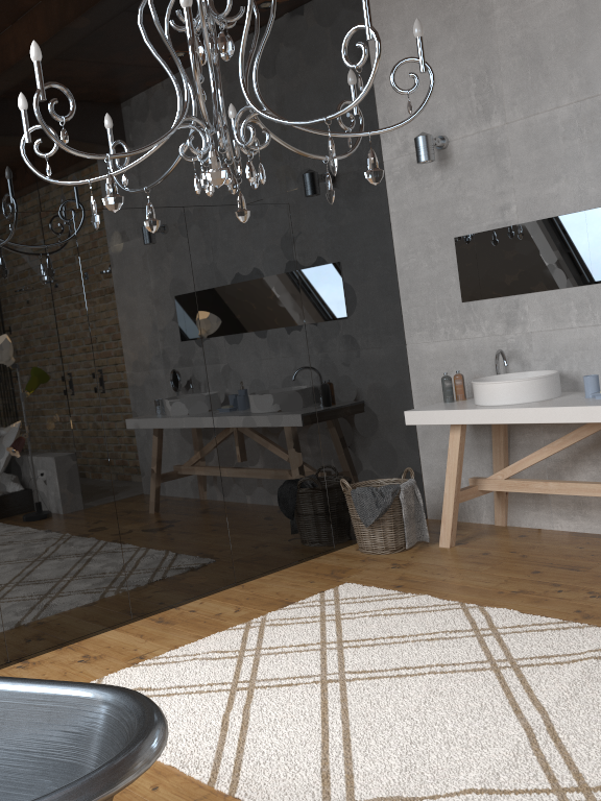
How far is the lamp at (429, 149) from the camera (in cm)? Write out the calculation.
Edge pixels: (414, 142), (448, 142)
True size ≈ 19.4 cm
Apparent size = 448 − 414 = 34 px
Focal length ≈ 930 px
Depth = focal length × true size / apparent size = 930 × 19.4 / 34 = 530.6 cm
